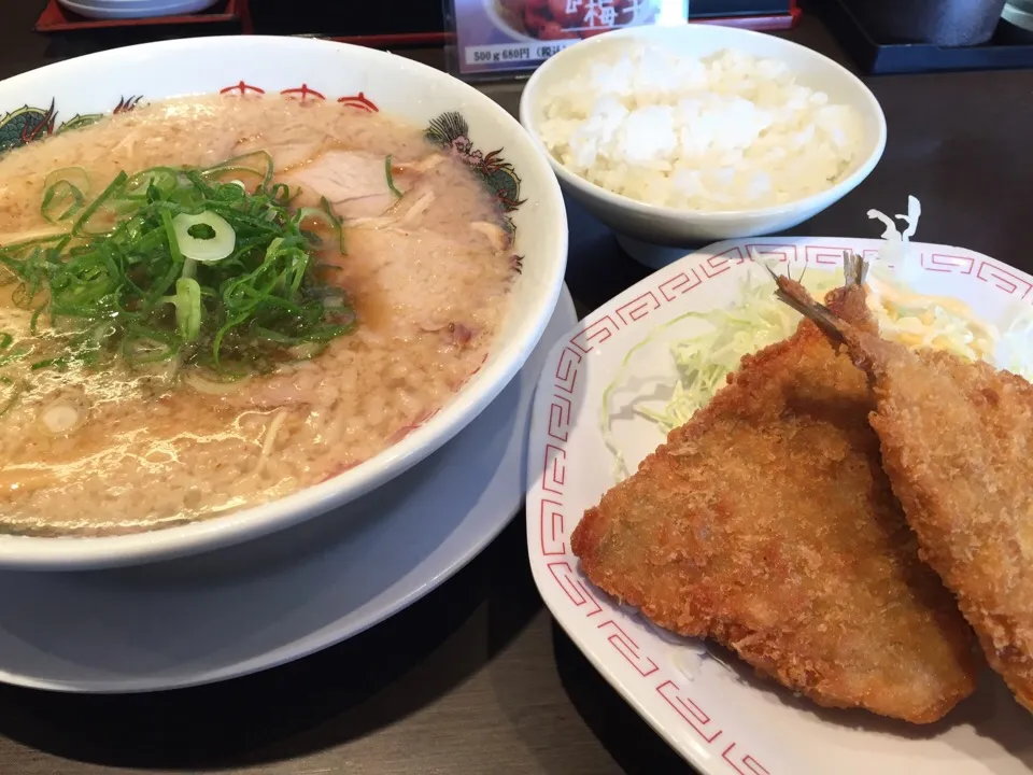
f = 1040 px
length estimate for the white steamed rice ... 11 cm
